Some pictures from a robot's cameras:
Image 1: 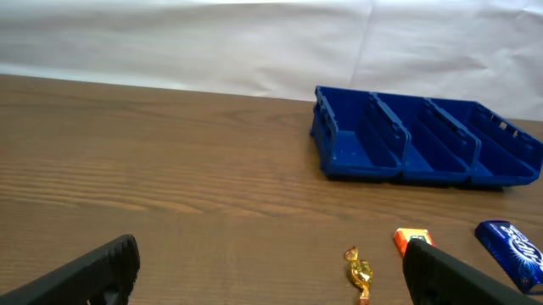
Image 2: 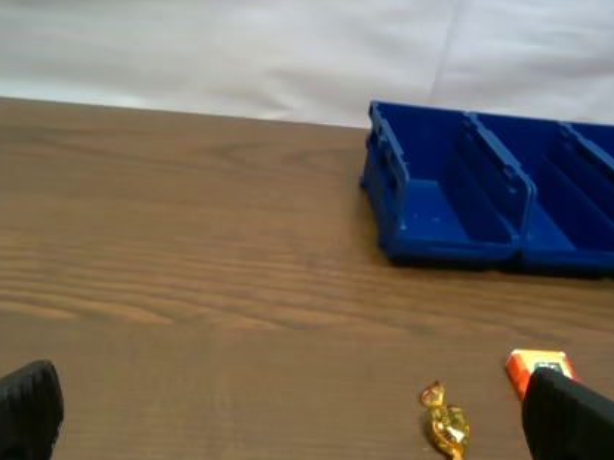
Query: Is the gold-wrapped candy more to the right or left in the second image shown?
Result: Right
